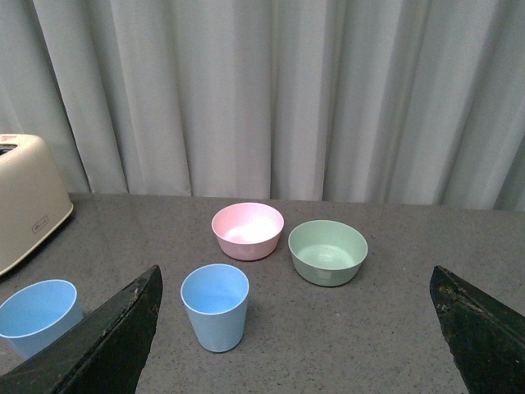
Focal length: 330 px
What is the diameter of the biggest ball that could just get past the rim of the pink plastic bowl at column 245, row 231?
about 11.7cm
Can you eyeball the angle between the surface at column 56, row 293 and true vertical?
about 18 degrees
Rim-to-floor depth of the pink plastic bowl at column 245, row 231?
about 4.2cm
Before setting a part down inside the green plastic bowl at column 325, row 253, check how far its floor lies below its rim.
about 4.2cm
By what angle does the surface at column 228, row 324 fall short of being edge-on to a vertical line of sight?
about 7 degrees
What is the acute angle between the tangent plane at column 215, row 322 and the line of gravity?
about 8 degrees
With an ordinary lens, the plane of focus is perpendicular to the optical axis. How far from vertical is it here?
about 30 degrees
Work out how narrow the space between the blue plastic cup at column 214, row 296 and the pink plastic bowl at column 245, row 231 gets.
about 9.1cm
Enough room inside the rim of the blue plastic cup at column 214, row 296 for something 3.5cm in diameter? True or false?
true
